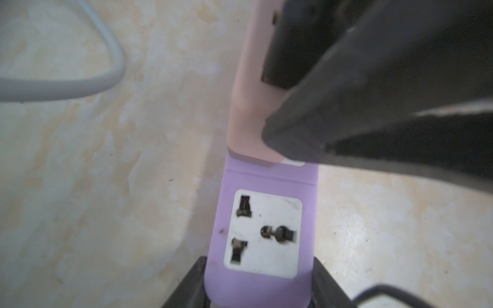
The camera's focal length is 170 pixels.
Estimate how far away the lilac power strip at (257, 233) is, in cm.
7.3
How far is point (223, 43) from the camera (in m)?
0.136
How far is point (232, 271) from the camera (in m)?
0.070
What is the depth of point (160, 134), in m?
0.114
